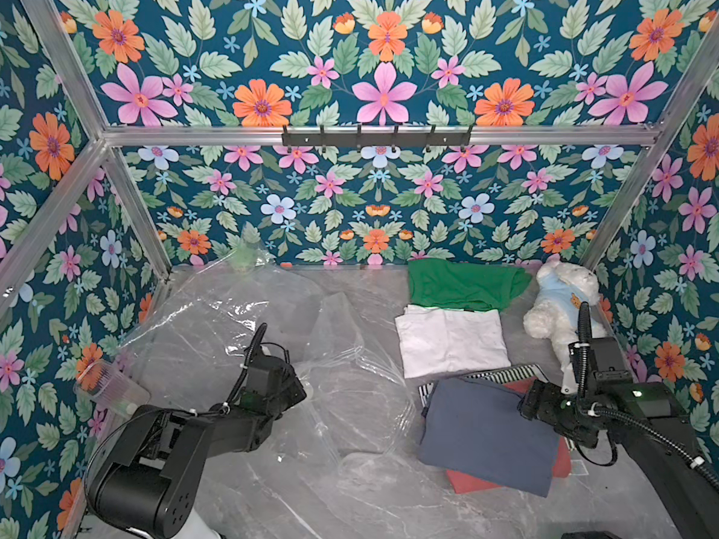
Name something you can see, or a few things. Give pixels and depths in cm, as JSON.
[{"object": "green t-shirt", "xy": [442, 283], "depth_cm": 117.6}]
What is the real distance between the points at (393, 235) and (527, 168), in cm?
36.1
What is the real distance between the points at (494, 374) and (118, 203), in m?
0.953
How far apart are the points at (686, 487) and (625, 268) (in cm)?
77.9
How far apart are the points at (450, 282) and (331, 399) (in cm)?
45.3
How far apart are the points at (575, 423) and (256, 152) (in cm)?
83.1
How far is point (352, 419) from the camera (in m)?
0.945
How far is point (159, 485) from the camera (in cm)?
46.8
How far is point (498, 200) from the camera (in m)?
1.103
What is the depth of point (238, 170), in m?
1.027
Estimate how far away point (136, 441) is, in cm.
49.1
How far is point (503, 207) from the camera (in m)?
1.120
